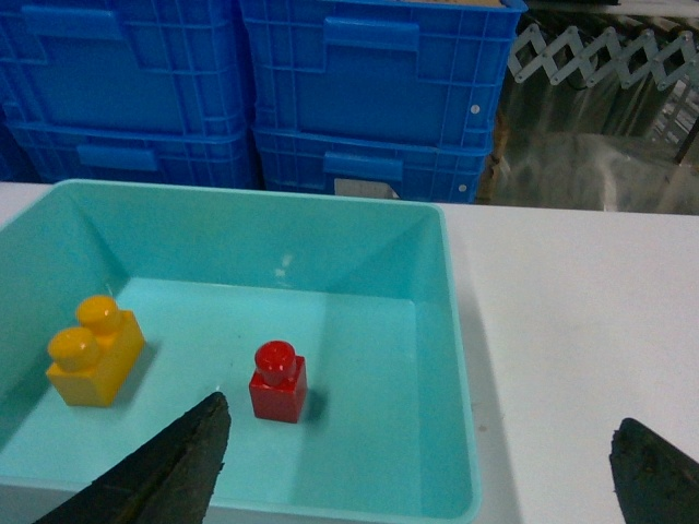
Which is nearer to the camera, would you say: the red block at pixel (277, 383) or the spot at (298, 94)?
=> The red block at pixel (277, 383)
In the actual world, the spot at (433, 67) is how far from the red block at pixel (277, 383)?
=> 39.4 centimetres
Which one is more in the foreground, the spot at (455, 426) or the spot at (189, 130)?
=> The spot at (455, 426)
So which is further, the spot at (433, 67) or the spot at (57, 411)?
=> The spot at (433, 67)
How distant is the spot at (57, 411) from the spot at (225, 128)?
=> 37.9 centimetres
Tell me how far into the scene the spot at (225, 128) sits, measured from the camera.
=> 55.8 centimetres
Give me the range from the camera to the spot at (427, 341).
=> 32.4 centimetres
